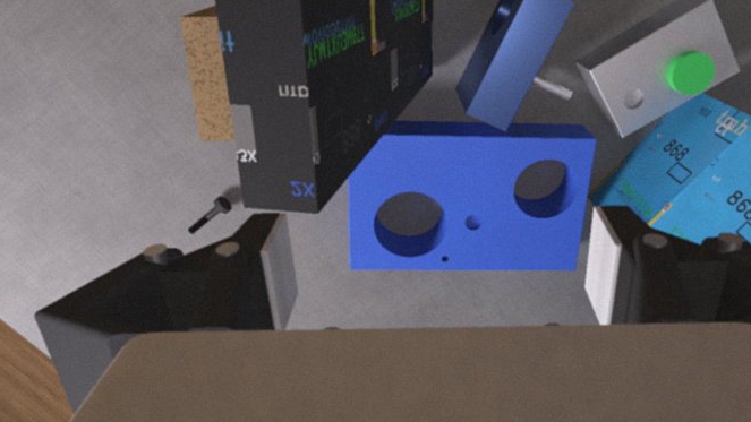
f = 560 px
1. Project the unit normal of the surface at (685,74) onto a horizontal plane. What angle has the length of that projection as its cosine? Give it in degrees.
90
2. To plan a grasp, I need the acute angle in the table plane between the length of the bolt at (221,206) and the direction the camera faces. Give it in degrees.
46
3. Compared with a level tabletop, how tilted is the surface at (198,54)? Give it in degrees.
0
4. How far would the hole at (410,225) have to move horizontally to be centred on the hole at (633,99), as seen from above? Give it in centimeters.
15.5
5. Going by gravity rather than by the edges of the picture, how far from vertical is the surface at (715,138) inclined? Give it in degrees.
0
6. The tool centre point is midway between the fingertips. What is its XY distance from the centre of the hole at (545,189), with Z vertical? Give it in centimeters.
10.8
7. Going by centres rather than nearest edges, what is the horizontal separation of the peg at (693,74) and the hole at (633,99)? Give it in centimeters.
3.4
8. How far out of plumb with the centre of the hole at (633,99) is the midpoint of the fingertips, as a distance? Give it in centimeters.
13.0
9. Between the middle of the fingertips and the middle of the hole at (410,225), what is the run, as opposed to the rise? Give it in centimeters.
9.3
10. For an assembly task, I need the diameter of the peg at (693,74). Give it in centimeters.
2.4
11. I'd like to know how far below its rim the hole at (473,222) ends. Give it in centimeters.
0.4
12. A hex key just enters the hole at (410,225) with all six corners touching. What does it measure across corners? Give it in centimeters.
4.7
